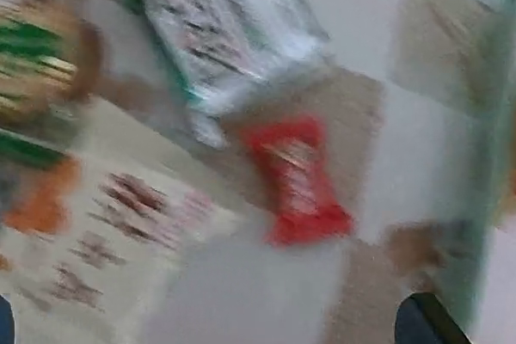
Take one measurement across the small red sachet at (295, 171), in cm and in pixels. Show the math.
Real size ≈ 4.2 cm
Edges: (282, 121), (313, 240)
Size in pixels = √((313 - 282)² + (240 - 121)²) = 123 px
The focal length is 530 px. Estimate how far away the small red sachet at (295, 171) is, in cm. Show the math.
Distance from the camera = focal length · real size / size in pixels = 530 · 4.2 / 123 = 18.1 cm
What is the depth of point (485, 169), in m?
0.174
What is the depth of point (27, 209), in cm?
16.7
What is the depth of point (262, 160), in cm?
18.0
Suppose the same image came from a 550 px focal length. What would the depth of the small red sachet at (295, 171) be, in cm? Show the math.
Distance from the camera = focal length · real size / size in pixels = 550 · 4.2 / 123 = 18.8 cm
